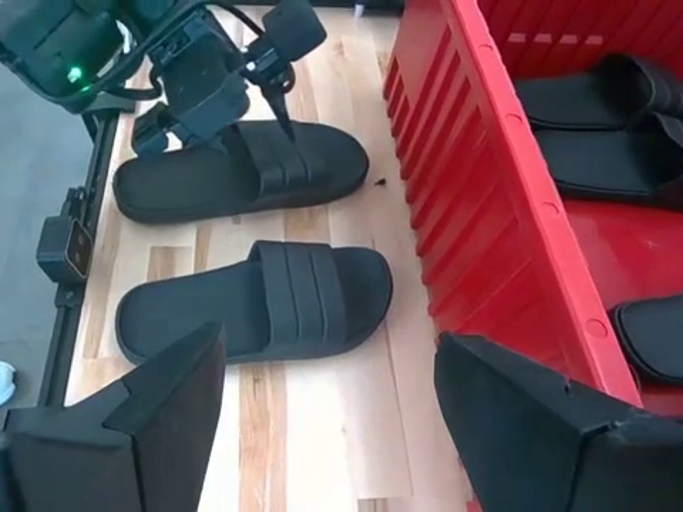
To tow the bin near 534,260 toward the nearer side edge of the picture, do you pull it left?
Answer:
no
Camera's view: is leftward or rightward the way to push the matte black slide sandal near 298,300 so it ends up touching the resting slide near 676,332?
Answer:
rightward
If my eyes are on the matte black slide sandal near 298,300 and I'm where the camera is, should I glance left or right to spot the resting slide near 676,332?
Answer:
right
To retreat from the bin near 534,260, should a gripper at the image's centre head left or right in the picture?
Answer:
left
